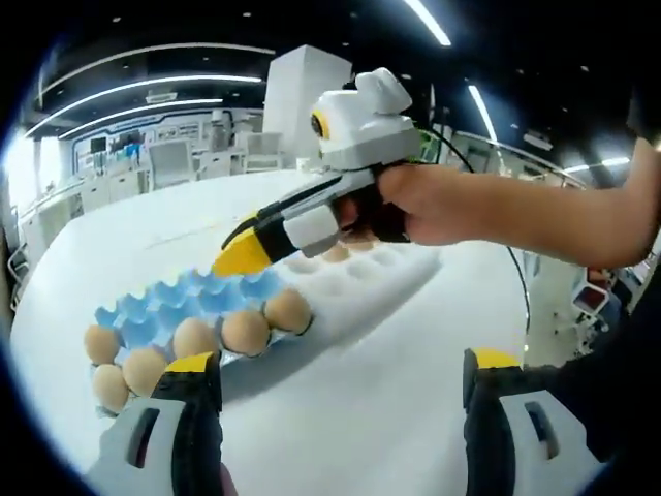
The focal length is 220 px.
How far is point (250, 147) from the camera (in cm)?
244.6
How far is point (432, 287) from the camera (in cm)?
31.4
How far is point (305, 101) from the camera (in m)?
2.679
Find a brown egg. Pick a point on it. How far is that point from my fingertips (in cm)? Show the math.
Where the fingertips would meet: at (333, 336), depth ≈ 12.4 cm
Brown egg: at (287, 312), depth ≈ 17.6 cm
Ahead = object depth − fingertip depth = 17.6 − 12.4 = 5.2 cm
Right of the fingertips ≈ -3.9 cm
Down from the fingertips ≈ 0.0 cm
Straight-line distance = √(ahead² + right² + down²) = √(5.2² + (-3.9)² + 0.0²) = 6.5 cm
